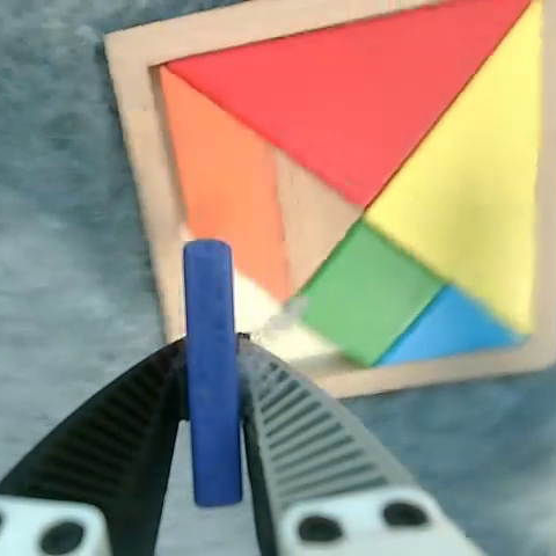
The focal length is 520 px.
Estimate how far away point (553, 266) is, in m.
0.16
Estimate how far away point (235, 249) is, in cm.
15.6
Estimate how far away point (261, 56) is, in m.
0.14
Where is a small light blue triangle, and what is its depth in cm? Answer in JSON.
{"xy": [453, 329], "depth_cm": 16.1}
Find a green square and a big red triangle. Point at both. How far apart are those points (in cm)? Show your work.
Green square: pixel (367, 295), depth ≈ 15.7 cm
Big red triangle: pixel (367, 92), depth ≈ 13.9 cm
Gap in the image plane ≈ 5.5 cm
Depth gap = 15.7 - 13.9 = 1.8 cm
Total distance = sqrt(gap in the image plane^2 + depth gap^2) = sqrt(5.5^2 + 1.8^2) = 5.8 cm
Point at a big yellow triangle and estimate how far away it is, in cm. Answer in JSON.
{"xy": [475, 197], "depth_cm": 14.8}
